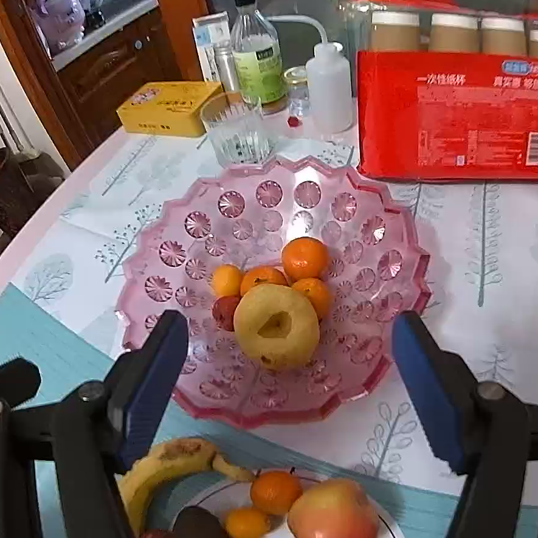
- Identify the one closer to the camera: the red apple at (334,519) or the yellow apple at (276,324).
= red apple
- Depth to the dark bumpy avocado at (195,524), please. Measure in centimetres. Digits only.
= 19.6
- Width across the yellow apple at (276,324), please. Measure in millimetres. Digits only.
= 67
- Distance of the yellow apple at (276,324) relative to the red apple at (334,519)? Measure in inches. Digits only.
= 6.1
